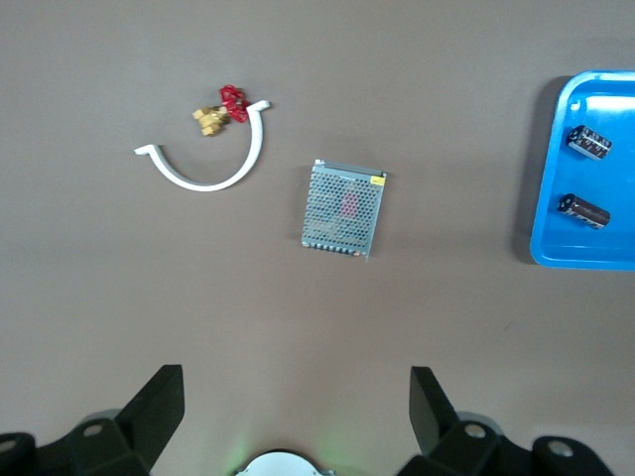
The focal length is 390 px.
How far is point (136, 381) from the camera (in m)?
0.676
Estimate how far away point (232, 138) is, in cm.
55.3
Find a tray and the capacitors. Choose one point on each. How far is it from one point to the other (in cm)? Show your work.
Tray: pixel (556, 169), depth ≈ 54.3 cm
Capacitors: pixel (587, 143), depth ≈ 50.3 cm
Gap in the image plane ≈ 3.2 cm
Depth gap = 54.3 - 50.3 = 4.0 cm
Distance = √(gap in the image plane² + depth gap²) = √(3.2² + 4.0²) = 5.1 cm
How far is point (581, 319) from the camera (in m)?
0.607
